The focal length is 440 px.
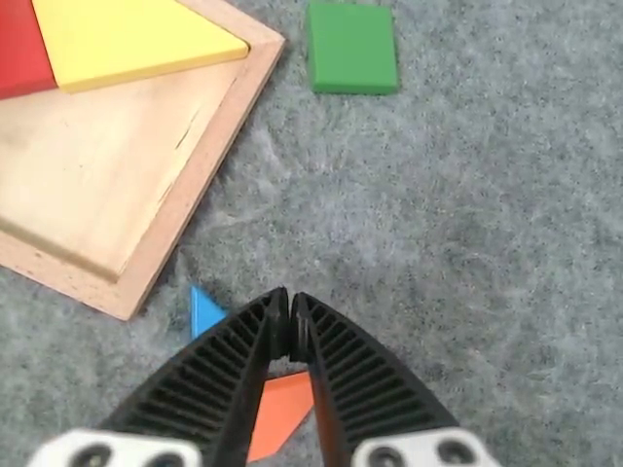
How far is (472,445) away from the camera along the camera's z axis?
7.4 centimetres

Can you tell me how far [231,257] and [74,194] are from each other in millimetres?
60

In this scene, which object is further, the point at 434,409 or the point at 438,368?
the point at 438,368

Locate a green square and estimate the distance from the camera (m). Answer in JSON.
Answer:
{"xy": [351, 47], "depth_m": 0.180}

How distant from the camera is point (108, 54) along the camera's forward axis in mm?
160

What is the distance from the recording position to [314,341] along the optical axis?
4.19 inches

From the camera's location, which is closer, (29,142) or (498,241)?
(29,142)

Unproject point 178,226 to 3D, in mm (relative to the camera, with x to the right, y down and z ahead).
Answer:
(-46, -1, 158)

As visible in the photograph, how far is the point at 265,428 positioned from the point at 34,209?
0.371 ft

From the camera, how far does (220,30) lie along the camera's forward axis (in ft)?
0.555

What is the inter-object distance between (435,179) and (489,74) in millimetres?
57

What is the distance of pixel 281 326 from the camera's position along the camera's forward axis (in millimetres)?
120

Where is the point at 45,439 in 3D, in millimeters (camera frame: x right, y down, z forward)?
(-88, 71, 149)

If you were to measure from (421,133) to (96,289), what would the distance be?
0.464ft

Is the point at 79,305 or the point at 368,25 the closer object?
the point at 79,305

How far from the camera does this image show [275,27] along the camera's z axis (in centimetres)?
18.3

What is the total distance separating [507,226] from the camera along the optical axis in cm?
19.4

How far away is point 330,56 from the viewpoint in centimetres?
17.7
